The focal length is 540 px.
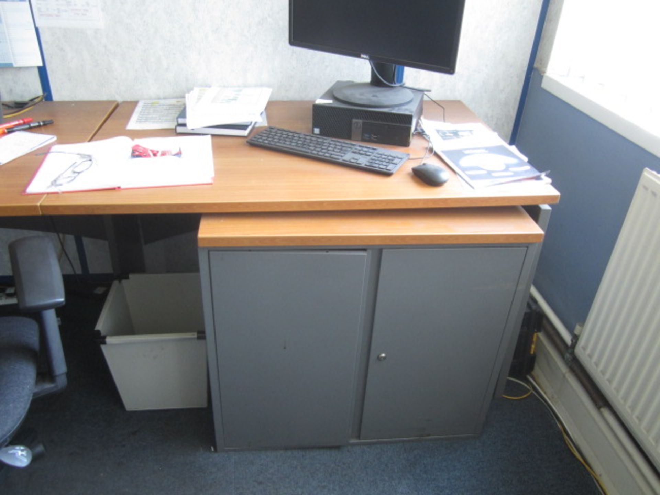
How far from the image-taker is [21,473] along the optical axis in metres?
1.47

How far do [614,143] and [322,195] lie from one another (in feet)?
2.72

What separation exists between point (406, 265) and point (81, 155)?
0.85 metres

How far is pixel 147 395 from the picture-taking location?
5.33 ft

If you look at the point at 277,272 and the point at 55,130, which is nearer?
the point at 277,272

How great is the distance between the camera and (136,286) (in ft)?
5.63

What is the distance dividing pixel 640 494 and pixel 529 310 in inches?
22.4

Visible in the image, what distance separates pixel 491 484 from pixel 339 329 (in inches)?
24.9

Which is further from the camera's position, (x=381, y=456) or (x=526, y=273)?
(x=381, y=456)

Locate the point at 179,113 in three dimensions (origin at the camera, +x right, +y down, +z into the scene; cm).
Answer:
(-44, -39, 160)

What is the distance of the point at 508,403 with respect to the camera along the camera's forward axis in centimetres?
173

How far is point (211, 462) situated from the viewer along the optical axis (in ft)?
4.99

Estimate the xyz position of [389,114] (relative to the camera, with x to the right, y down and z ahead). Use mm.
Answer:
(160, -358, 1463)

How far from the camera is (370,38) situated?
1.48 meters

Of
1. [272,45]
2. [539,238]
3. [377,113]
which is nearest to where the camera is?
[539,238]

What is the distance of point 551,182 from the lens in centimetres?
176

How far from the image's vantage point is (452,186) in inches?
50.8

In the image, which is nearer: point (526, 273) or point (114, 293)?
point (526, 273)

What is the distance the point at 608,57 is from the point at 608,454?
43.9 inches

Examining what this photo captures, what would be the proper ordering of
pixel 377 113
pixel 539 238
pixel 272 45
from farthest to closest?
1. pixel 272 45
2. pixel 377 113
3. pixel 539 238

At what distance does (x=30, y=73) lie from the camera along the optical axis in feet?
5.64

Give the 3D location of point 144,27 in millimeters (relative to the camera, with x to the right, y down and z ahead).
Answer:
(-574, -682, 1688)
